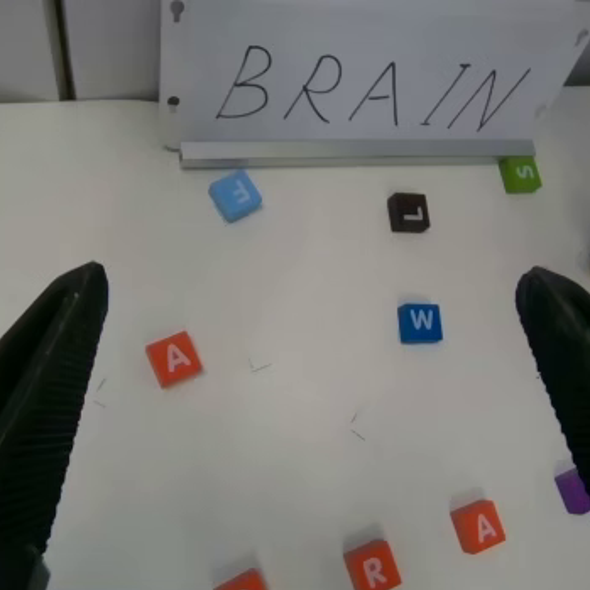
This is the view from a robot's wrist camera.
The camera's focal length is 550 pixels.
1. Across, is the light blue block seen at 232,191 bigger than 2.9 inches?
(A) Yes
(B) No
B
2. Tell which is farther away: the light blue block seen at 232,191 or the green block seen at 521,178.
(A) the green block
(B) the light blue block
A
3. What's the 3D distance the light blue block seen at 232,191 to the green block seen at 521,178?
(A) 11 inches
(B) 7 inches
A
